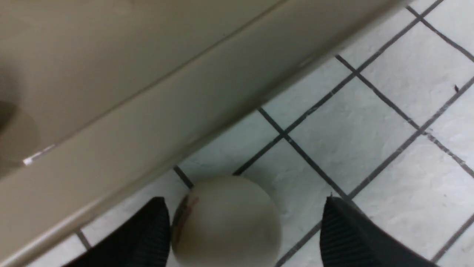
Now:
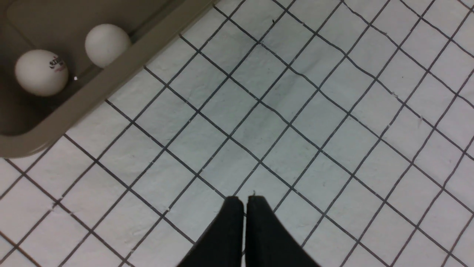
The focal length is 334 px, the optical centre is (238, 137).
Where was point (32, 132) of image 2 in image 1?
out of view
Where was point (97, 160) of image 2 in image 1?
out of view
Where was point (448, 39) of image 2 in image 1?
out of view
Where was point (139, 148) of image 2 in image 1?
out of view
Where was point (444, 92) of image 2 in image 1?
out of view
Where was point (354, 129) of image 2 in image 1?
out of view
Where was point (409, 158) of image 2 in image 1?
out of view
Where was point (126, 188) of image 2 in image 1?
out of view
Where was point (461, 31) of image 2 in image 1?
out of view
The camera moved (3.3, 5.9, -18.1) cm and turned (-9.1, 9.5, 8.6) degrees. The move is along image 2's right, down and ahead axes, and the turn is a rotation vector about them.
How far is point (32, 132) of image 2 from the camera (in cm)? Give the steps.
Same point in image 1: out of view, so can't triangulate
Depth ~ 21.8 cm
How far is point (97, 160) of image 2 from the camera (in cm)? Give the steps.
Same point in image 1: out of view, so can't triangulate
Depth ~ 30.5 cm
